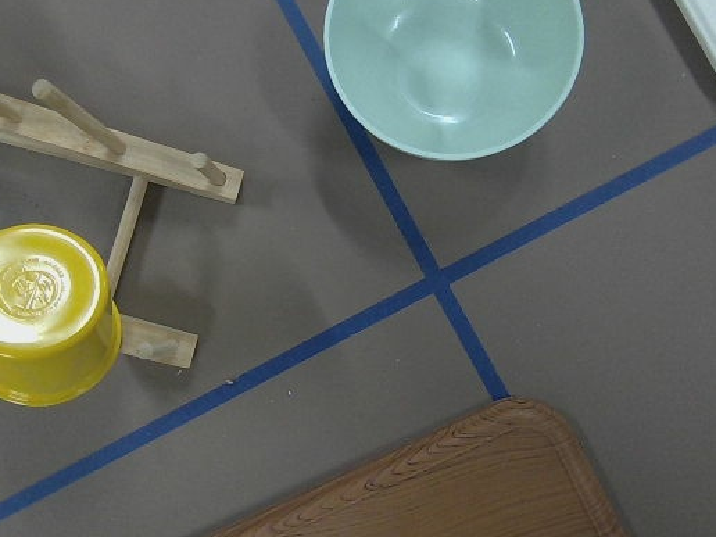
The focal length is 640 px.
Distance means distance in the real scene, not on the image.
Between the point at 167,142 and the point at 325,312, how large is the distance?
0.14 meters

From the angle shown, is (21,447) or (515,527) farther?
(21,447)

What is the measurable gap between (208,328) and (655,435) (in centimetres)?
26.4

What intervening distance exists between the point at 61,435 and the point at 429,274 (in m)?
0.24

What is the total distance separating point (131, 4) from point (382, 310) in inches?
9.83

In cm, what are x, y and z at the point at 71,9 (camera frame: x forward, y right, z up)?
(40.1, -18.3, 16.6)

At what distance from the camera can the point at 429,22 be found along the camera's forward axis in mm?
377

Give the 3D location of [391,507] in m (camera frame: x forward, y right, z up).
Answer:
(0.360, 0.019, -0.132)

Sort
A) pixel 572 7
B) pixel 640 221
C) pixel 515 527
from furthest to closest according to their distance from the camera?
pixel 640 221, pixel 515 527, pixel 572 7

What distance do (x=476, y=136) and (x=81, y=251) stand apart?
8.48 inches

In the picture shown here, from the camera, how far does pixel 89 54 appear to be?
398 mm

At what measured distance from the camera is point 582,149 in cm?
38.5

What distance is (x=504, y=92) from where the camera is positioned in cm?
36.9

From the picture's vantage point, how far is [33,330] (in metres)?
0.28

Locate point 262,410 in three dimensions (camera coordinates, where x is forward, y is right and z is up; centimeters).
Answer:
(38.1, -5.6, -8.3)

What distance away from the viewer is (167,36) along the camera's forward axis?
0.40 m

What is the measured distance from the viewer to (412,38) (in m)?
0.38

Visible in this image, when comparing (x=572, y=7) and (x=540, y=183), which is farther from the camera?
(x=540, y=183)

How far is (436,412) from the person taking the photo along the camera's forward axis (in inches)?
14.87

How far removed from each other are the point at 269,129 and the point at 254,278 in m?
0.09

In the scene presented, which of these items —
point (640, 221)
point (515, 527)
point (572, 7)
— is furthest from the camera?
point (640, 221)

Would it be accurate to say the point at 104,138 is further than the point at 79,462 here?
No

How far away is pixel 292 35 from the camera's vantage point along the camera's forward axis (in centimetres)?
39.5
